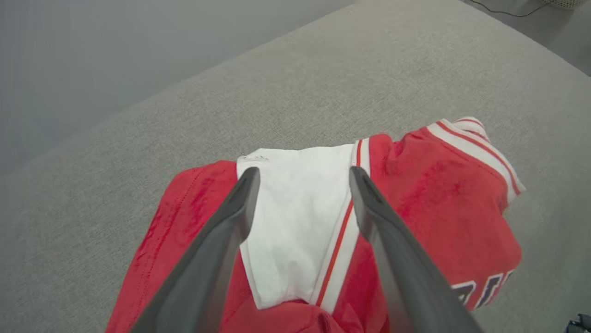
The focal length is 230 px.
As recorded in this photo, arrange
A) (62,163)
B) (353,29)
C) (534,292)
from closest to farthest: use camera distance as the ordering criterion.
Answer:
(534,292) → (62,163) → (353,29)

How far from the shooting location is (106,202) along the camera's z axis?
0.690ft

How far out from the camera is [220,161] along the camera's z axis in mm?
212

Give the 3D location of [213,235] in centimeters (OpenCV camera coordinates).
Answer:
(-2.5, 2.4, 7.0)

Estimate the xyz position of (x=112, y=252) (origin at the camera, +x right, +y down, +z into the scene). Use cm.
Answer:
(-15.7, 8.1, 18.8)

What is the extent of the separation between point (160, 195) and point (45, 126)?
1.354 ft

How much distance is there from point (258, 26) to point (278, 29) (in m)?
0.059

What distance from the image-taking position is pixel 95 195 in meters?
0.214

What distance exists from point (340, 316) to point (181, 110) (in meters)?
0.269

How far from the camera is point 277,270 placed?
0.163m

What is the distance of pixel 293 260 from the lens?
6.66 inches

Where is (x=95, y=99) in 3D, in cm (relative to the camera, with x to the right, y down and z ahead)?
(-39.4, -11.8, 43.1)

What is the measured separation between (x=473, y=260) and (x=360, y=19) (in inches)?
15.45

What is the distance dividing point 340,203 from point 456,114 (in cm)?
20.1

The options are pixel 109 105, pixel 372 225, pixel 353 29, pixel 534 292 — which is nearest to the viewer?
pixel 372 225

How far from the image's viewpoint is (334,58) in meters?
0.322

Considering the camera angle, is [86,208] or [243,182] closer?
[243,182]

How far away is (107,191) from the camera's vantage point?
0.216 meters

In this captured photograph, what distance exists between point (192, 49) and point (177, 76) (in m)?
0.069

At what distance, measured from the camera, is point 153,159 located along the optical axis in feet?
0.769

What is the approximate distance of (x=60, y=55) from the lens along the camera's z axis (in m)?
0.349

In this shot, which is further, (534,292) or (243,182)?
(534,292)

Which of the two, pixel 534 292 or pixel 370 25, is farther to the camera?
pixel 370 25
